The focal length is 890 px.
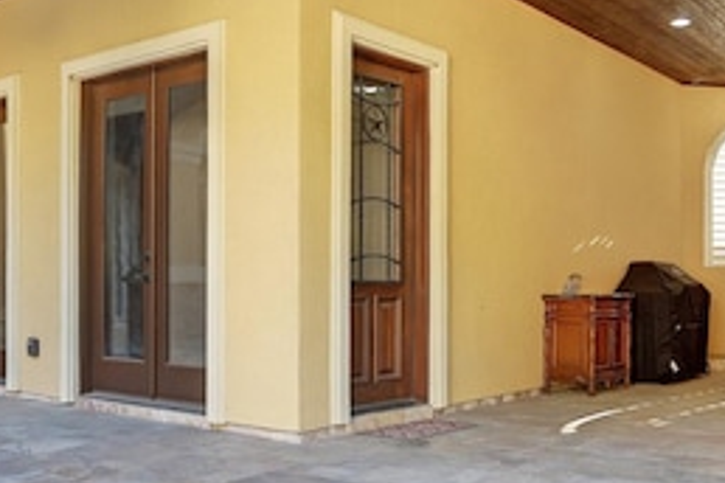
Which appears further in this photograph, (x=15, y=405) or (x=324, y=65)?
(x=15, y=405)

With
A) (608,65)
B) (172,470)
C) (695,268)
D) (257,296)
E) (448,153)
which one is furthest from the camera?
(695,268)

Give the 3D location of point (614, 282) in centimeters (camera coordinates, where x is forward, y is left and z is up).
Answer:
(782, -226, -37)

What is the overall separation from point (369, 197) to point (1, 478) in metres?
2.66

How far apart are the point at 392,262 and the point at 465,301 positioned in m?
0.64

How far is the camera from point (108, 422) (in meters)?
5.36

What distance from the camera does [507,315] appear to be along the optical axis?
251 inches

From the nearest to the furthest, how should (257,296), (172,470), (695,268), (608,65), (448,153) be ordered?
1. (172,470)
2. (257,296)
3. (448,153)
4. (608,65)
5. (695,268)

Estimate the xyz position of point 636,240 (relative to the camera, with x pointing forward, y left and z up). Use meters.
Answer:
(8.26, -2.60, 0.01)

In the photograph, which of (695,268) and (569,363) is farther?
(695,268)

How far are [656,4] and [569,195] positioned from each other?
1601 mm

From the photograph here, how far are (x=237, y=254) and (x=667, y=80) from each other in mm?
5789

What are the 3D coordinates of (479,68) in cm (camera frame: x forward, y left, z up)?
(614, -82, 120)

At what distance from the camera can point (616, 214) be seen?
7.89 m

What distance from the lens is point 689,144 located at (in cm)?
940

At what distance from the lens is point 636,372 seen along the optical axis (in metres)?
7.49

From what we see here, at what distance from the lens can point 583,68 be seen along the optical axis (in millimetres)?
7382

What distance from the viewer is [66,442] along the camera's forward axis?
4685 mm

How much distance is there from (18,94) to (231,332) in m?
2.79

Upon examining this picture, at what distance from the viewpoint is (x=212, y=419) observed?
5.09m

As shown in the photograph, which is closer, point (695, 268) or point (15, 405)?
point (15, 405)

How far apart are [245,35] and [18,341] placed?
9.72 feet

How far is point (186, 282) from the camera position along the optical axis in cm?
558
